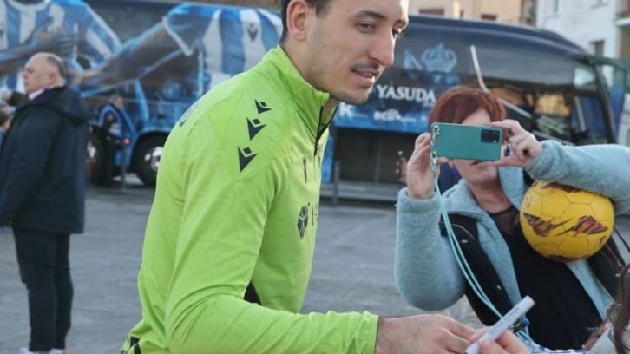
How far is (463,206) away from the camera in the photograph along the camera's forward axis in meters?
3.22

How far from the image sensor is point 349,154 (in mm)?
21336

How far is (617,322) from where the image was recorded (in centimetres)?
202

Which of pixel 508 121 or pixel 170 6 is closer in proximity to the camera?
pixel 508 121

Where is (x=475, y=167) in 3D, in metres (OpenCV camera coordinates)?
(0.57, -0.04, 3.26)

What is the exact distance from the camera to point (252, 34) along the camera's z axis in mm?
20660

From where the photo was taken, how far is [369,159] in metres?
21.3

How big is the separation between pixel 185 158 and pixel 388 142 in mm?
19168

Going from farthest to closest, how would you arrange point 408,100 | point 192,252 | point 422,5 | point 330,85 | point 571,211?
point 422,5 → point 408,100 → point 571,211 → point 330,85 → point 192,252

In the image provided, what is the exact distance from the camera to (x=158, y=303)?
2095mm

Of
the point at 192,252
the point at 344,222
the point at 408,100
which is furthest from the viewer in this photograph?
the point at 408,100

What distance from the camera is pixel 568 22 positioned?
4199 centimetres

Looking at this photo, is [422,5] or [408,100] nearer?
[408,100]

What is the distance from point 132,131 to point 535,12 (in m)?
29.3

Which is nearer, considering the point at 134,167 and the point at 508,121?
the point at 508,121

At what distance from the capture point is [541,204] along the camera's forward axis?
2.92 m

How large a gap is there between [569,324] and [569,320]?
1 cm

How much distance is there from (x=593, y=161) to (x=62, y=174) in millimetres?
4522

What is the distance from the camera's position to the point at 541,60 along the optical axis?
19.7 m

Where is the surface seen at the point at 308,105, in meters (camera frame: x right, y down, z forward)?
(-0.01, -0.17, 2.18)

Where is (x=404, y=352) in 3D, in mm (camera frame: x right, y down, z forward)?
(171, 336, 1764)

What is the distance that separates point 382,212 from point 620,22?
22.7 m

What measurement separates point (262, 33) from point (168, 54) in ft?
6.89
